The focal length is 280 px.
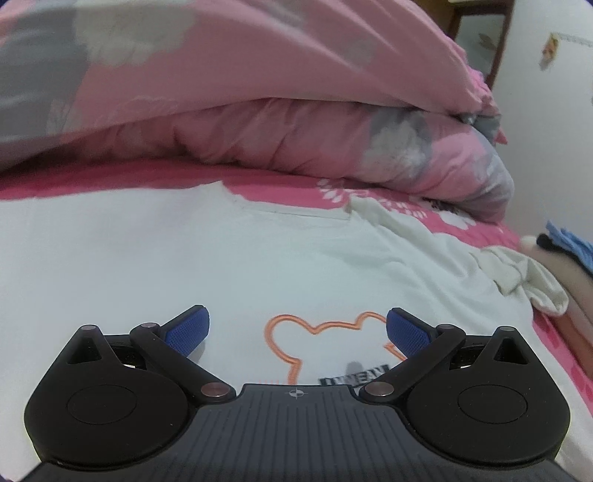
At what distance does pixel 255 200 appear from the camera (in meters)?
0.30

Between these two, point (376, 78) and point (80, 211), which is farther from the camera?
point (376, 78)

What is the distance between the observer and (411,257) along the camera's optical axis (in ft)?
0.94

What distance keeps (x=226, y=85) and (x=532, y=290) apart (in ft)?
1.58

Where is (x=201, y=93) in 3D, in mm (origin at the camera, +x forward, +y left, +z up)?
(252, 104, 161)

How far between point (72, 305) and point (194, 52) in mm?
236

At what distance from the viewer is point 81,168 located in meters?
0.26

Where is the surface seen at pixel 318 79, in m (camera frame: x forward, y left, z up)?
(0.284, -0.024, 0.192)

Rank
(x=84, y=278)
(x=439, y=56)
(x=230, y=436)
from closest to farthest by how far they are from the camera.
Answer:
1. (x=230, y=436)
2. (x=84, y=278)
3. (x=439, y=56)

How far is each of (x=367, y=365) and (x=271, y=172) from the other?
290 millimetres

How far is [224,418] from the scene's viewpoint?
50mm

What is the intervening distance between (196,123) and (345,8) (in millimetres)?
223

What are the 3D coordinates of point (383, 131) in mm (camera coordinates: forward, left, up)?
(382, -130, 171)

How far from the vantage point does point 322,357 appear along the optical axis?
16.1 cm

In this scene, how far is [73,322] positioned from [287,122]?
0.32 metres

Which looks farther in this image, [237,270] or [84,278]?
[237,270]

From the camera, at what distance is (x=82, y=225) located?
178mm

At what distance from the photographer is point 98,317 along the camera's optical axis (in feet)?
0.42

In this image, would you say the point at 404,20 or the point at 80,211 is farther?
the point at 404,20

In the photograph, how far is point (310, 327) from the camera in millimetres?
178

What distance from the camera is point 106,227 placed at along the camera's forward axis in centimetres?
18.6

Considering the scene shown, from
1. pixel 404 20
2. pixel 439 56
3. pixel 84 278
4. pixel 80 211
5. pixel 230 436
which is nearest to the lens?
pixel 230 436

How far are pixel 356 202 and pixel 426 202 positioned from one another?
24.1cm
